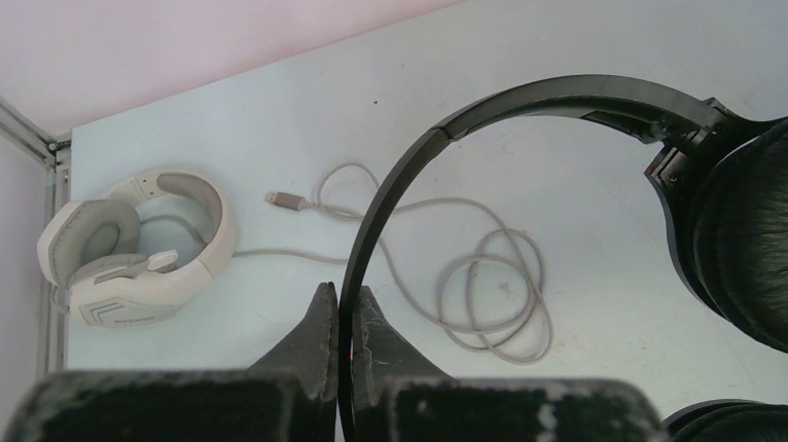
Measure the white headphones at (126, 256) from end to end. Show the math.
Real size: about 19.7 cm
Edge pixels: (57, 285), (231, 214)
Size in the image = sqrt((231 - 57)^2 + (285 - 214)^2) = 188 px
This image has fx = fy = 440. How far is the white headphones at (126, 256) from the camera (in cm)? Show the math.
Distance from the camera = focal length * real size / size in the image = 440 * 19.7 / 188 = 46.1 cm
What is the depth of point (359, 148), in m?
0.574
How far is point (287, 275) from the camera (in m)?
0.513
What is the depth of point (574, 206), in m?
0.499
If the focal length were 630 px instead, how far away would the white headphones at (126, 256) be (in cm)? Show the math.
Distance from the camera = focal length * real size / size in the image = 630 * 19.7 / 188 = 66.0 cm
